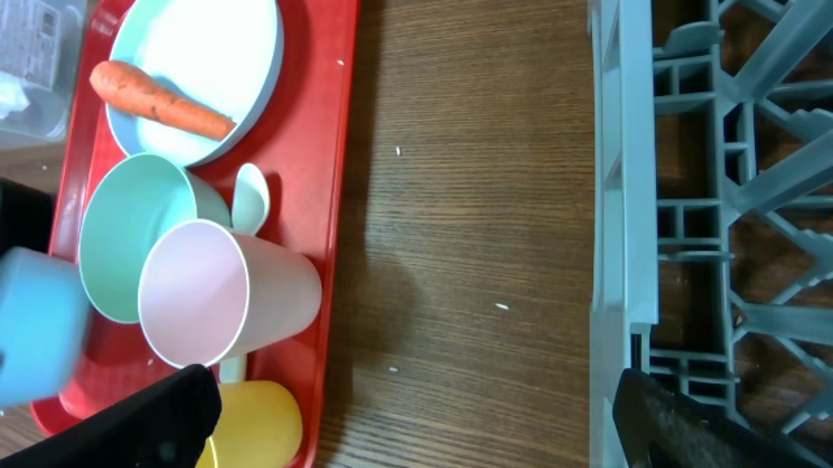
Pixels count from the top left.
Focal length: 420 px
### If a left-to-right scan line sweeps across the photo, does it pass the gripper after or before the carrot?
After

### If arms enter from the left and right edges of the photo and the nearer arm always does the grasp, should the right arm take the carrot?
No

